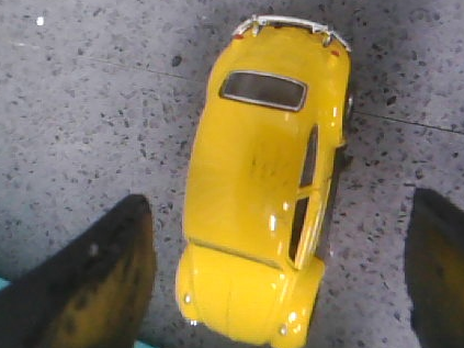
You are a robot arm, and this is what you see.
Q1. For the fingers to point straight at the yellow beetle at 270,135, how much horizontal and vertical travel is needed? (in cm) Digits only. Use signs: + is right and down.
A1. +0.0, -1.0

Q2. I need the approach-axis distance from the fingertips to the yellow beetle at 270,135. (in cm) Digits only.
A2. 4.1

